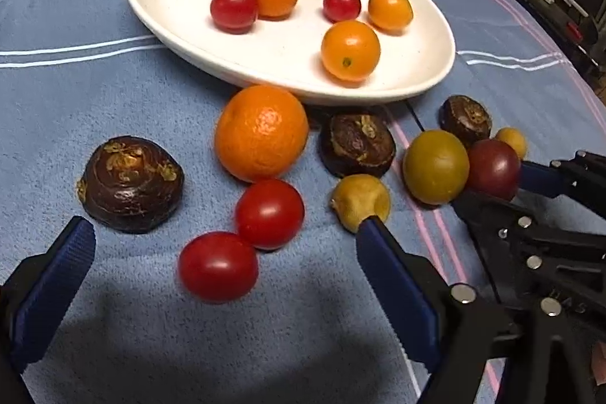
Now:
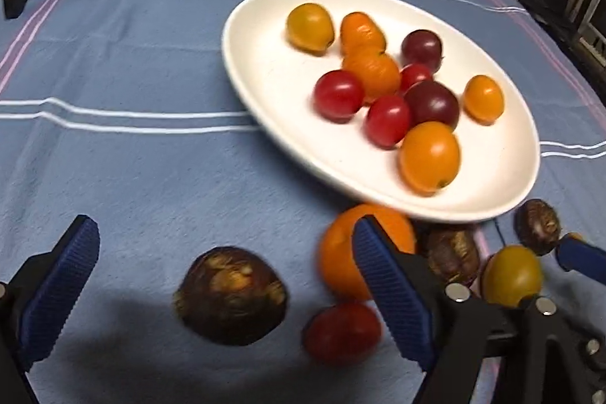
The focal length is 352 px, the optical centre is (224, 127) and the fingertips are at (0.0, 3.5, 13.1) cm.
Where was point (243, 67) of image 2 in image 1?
out of view
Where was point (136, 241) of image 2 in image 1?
[49, 149]
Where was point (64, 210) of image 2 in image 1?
out of view
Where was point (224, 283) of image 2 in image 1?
[116, 163]
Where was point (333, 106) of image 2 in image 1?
[228, 18]
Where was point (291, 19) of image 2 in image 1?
out of view
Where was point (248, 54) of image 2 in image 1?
out of view
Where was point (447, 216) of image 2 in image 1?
[344, 94]
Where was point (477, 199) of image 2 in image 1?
[381, 83]
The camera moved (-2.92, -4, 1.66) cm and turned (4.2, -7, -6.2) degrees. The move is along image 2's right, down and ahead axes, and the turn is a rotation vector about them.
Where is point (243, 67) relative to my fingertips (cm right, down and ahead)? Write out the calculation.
In image 1: out of view, so can't triangulate
Depth by eye: about 22.3 cm
Right of the camera = (x - centre x) * depth / focal length = (243 - 224) * 22.3 / 352 = 1.2 cm
Down from the camera = (y - centre y) * depth / focal length = (67 - 127) * 22.3 / 352 = -3.8 cm
From the fingertips = (right, down, depth) - fingertips = (1.2, -3.8, 22.3) - (0.0, 3.5, 13.1) = (1.2, -7.3, 9.2) cm
Would closing now pinch that exact spot? no
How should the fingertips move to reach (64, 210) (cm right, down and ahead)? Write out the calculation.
In image 1: out of view, so can't triangulate
Depth by eye: about 16.6 cm
Right of the camera: about -8.3 cm
Down from the camera: about 4.4 cm
From the fingertips = (right, down, depth) - fingertips = (-8.3, 4.4, 16.6) - (0.0, 3.5, 13.1) = (-8.3, 0.9, 3.5) cm
Would closing now pinch that exact spot? no
